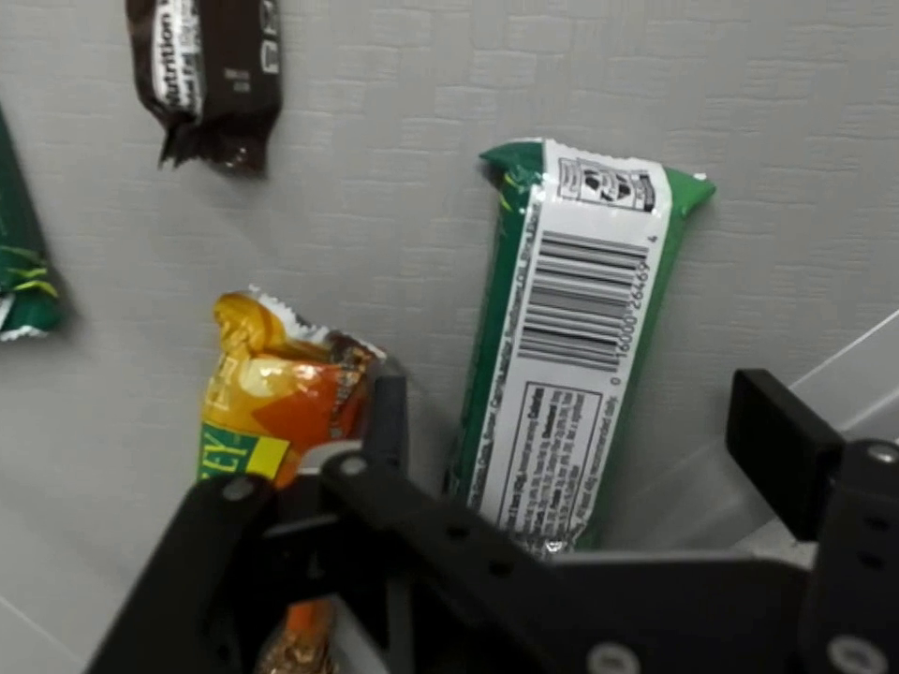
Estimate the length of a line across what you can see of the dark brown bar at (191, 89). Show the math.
True size ≈ 3.4 cm
Endpoints: (137, 89), (282, 89)
Size in the image = 282 − 137 = 145 px
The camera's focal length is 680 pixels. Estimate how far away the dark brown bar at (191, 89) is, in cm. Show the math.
Distance from the camera = focal length × true size ÷ size in the image = 680 × 3.4 ÷ 145 = 15.9 cm
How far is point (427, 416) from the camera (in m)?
0.198
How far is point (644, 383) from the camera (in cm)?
19.1
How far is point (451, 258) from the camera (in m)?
0.183
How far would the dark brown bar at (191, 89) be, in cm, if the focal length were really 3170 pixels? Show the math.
Distance from the camera = focal length × true size ÷ size in the image = 3170 × 3.4 ÷ 145 = 74.3 cm
